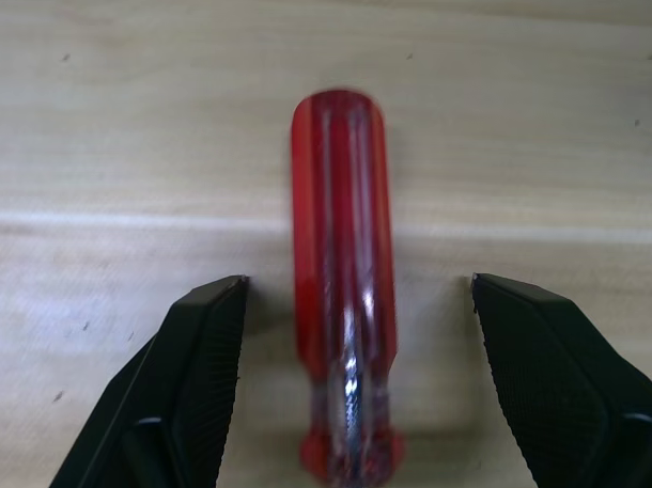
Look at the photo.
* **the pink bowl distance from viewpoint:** no pink bowl in this image
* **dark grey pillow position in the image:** not in this picture
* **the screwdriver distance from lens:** 9.0 centimeters
